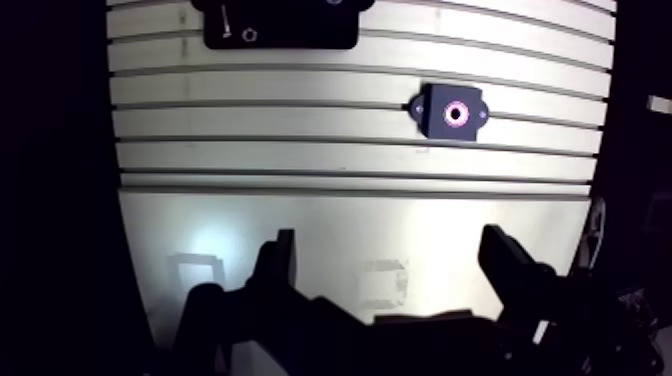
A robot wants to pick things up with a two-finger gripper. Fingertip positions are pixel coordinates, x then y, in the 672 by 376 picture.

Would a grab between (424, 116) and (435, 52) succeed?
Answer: No

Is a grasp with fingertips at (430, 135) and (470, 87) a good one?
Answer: No

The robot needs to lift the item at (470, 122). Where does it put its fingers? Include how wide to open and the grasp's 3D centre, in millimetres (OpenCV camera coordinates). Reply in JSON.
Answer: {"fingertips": [[448, 142], [452, 79]], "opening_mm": 90, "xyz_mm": [180, -113, 507]}

